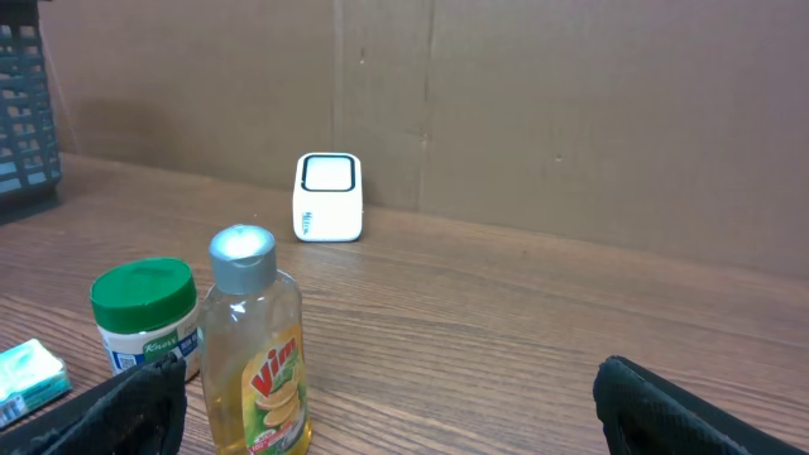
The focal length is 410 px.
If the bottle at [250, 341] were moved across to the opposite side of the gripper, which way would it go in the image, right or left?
Right
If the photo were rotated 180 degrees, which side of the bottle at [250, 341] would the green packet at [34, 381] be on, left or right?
Right
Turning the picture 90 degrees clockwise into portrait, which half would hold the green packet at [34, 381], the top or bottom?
Top
